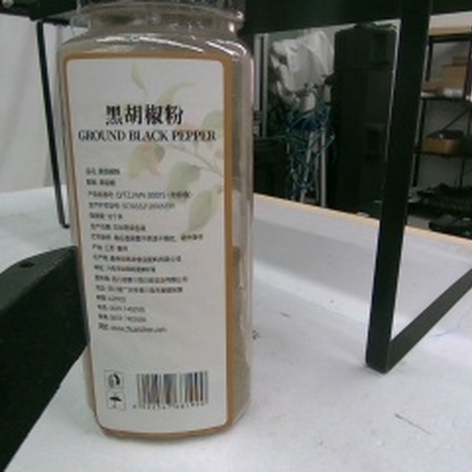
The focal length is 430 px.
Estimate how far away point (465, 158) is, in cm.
279.7
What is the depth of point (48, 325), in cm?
8.0
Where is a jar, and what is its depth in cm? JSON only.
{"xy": [156, 73], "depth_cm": 14.0}
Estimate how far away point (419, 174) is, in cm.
322.6
